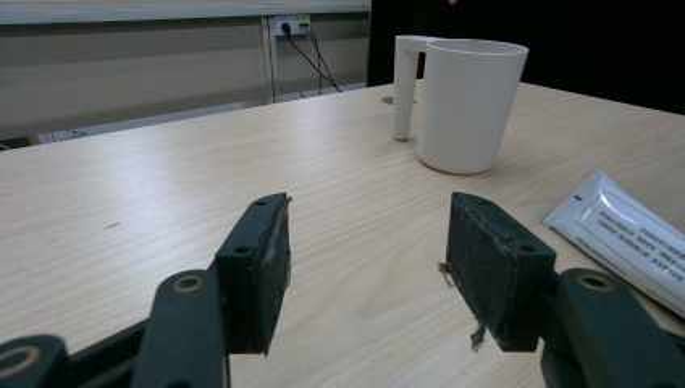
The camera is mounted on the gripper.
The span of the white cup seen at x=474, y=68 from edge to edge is 10.4 cm.
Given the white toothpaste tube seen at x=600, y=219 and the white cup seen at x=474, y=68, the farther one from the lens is the white cup.
